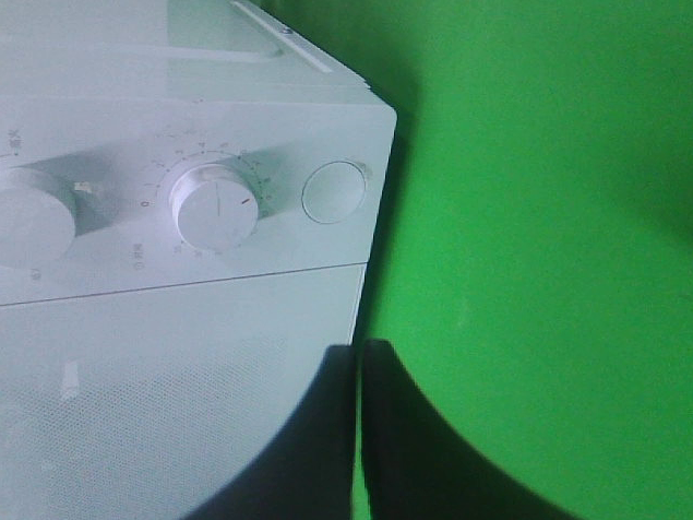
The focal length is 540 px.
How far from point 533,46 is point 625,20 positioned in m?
0.040

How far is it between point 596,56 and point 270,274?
182 mm

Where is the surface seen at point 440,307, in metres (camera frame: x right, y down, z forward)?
(0.047, 0.023, 0.271)

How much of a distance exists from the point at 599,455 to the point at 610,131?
0.360 ft

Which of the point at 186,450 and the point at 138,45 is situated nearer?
the point at 138,45

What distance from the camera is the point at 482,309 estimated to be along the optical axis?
0.243m

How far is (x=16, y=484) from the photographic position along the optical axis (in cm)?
29.7

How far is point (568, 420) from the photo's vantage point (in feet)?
0.665

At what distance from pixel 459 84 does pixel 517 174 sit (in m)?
0.058

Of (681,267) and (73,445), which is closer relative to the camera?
(681,267)

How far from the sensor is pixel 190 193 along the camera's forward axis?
23.1 cm

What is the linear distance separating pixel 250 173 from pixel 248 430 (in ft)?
0.585

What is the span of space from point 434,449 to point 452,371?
0.630 ft

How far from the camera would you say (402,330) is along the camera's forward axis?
0.999 ft

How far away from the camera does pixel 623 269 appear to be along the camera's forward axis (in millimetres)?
179

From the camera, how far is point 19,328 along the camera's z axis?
0.829 feet

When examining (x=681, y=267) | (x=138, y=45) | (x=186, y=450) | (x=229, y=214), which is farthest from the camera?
(x=186, y=450)

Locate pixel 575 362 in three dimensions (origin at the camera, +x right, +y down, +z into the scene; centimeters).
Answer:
(8.2, 3.7, 19.9)

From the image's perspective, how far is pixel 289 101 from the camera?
0.825ft

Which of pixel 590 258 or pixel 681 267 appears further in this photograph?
pixel 590 258

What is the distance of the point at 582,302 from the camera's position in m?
0.195

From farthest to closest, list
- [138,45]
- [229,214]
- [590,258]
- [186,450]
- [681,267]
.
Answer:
[186,450] → [138,45] → [229,214] → [590,258] → [681,267]

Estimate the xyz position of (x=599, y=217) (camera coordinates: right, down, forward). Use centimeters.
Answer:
(8.6, -1.4, 18.7)
